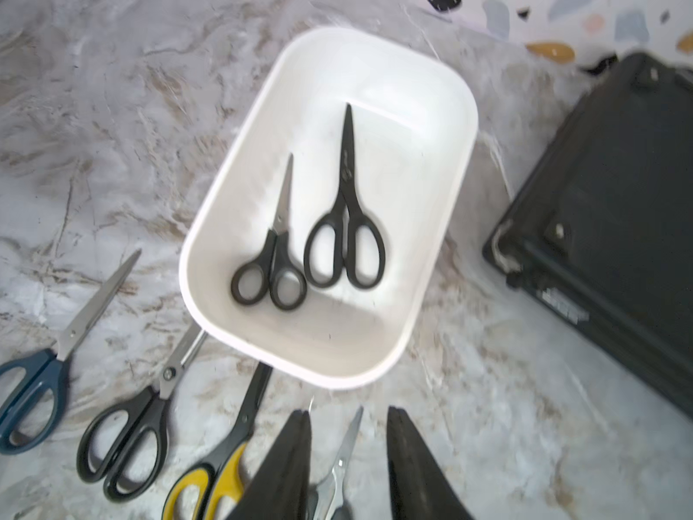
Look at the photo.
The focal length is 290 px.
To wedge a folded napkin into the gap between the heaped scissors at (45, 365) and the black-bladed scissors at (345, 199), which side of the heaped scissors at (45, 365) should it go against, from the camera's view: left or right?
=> right
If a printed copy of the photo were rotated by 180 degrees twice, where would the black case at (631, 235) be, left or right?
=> right
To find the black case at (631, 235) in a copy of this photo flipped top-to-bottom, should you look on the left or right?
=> right
